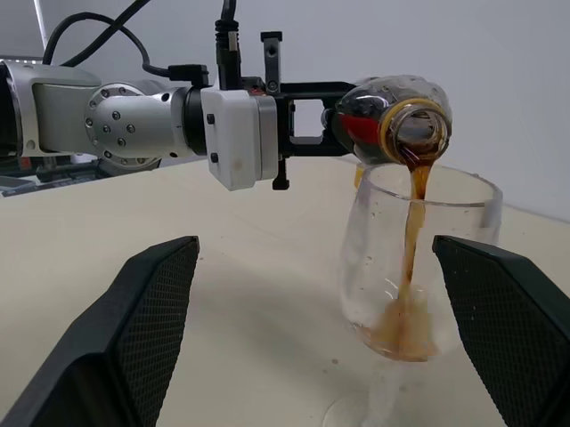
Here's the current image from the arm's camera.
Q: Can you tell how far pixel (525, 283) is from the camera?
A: It's about 2.7 inches away.
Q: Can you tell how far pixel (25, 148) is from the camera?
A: It's about 9.4 inches away.
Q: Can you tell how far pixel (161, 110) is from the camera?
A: It's about 9.2 inches away.
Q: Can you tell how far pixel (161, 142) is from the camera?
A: It's about 9.5 inches away.
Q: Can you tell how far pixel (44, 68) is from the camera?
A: It's about 9.6 inches away.
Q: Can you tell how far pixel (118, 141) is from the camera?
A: It's about 9.6 inches away.
